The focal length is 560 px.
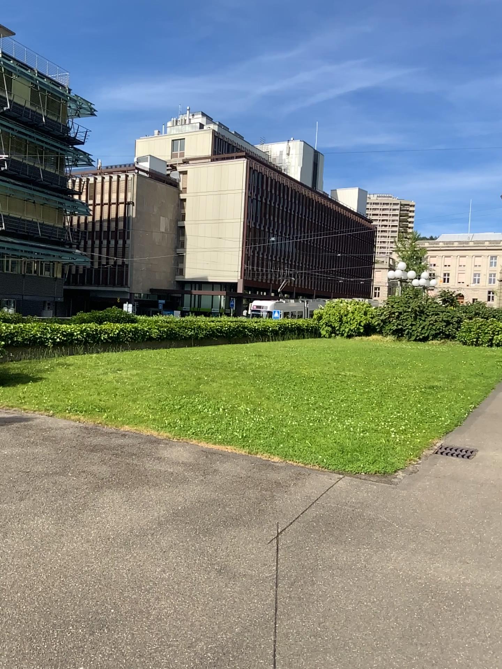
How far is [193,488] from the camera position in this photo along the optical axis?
14.6 ft

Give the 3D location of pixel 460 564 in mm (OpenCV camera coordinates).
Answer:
(1240, 1400, 3283)

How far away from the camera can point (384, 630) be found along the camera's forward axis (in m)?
2.61

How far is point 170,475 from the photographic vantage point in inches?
188

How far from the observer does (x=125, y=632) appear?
250 cm

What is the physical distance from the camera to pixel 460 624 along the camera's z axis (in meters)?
2.66

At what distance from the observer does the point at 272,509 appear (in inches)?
158

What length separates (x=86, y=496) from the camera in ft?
13.6

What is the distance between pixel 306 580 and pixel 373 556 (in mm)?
536

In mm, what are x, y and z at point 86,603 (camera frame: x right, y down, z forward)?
(-796, 1345, 2707)

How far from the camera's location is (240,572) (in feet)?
10.1

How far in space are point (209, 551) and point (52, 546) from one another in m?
0.92

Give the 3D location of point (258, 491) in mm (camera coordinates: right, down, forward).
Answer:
(70, 1305, 4422)

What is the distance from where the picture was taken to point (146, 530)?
3.59 m
